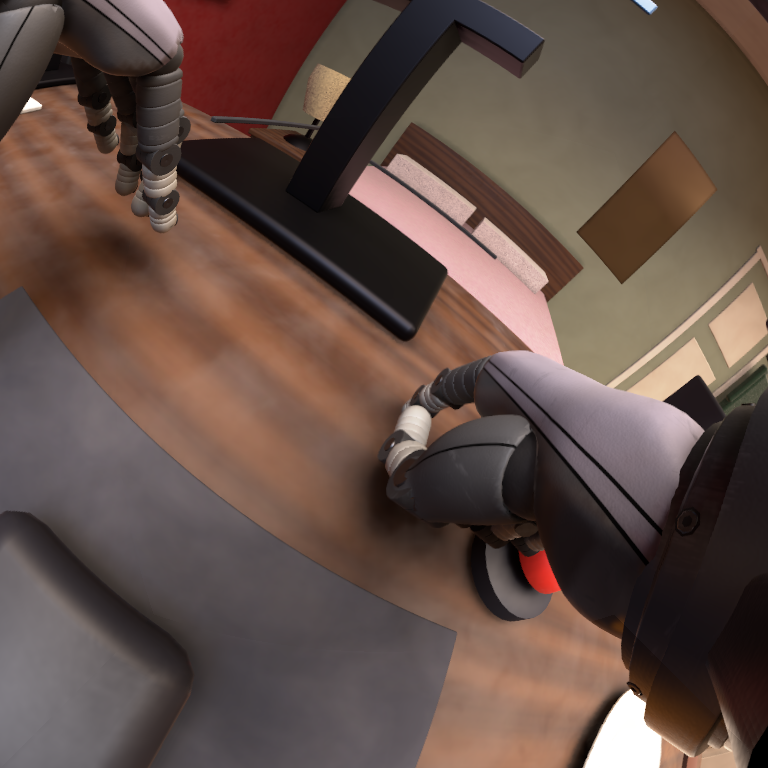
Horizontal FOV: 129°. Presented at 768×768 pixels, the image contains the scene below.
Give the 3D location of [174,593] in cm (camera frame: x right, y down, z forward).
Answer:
(-7.1, 7.1, 8.4)

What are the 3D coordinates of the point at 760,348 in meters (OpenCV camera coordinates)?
(3.210, -0.303, 1.604)

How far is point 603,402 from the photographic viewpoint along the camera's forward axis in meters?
0.058

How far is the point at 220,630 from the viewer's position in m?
0.085

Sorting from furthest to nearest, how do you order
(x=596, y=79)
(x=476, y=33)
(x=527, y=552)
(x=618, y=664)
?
(x=596, y=79) > (x=618, y=664) > (x=476, y=33) > (x=527, y=552)

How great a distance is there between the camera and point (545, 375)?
0.277 ft

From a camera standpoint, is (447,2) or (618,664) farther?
(618,664)

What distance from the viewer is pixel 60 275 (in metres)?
0.117

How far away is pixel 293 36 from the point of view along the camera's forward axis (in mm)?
1333

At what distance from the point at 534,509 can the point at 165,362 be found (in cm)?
15.5

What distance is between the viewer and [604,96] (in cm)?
125.8

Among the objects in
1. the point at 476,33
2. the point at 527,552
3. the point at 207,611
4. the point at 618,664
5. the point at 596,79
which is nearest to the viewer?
the point at 207,611

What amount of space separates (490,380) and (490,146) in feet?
7.606

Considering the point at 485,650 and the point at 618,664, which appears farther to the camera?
the point at 618,664

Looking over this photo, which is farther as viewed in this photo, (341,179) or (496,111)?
(496,111)

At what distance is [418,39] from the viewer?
158 mm

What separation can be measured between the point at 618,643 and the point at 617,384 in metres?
2.740

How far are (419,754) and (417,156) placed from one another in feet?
7.921

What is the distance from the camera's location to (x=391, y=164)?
5.471 ft

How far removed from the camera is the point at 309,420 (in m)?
0.166

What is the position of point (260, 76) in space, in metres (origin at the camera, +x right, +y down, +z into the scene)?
(-0.809, -2.015, 1.482)

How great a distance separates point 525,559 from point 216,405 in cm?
16.7

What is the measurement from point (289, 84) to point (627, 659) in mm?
2944
